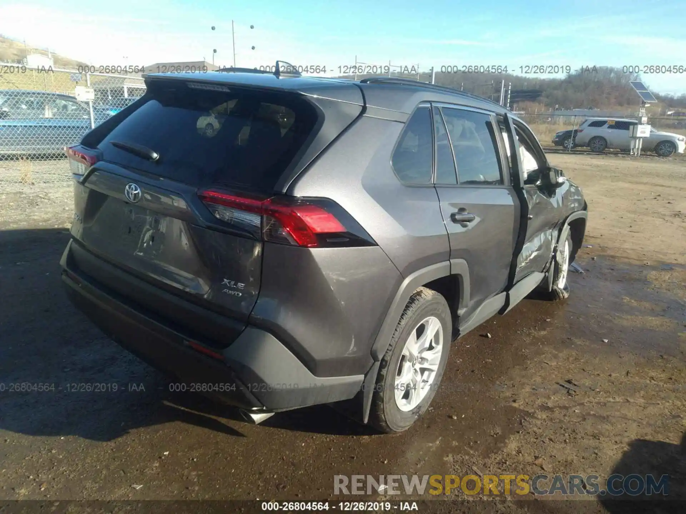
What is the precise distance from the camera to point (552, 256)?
484cm

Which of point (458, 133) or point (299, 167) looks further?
point (458, 133)

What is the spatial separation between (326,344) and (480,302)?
1.56 metres

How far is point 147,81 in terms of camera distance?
115 inches

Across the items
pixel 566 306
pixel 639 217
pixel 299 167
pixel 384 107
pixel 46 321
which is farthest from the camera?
pixel 639 217

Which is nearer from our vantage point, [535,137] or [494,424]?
[494,424]

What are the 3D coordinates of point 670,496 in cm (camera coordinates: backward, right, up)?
(-263, 168, -123)

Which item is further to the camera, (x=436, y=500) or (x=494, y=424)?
(x=494, y=424)

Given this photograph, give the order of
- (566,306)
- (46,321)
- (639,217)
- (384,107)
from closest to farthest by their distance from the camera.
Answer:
(384,107) → (46,321) → (566,306) → (639,217)

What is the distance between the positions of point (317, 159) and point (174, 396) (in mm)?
1883

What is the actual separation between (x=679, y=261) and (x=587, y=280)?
186cm

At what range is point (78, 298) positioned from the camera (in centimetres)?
288

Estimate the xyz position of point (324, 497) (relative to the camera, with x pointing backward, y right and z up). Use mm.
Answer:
(-2502, -88, -1174)

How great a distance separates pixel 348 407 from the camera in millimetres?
2658

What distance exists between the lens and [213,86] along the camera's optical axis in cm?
255

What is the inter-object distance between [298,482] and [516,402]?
1.63m

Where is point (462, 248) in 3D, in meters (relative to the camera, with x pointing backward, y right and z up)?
(-3.03, 0.70, 0.05)

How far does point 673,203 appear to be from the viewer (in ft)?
37.0

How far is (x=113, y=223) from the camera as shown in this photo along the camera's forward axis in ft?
8.64

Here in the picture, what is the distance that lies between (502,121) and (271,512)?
314cm

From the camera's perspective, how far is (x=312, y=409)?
3.20 m

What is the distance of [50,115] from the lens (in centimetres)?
1222

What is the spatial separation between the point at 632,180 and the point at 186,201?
16.1 m
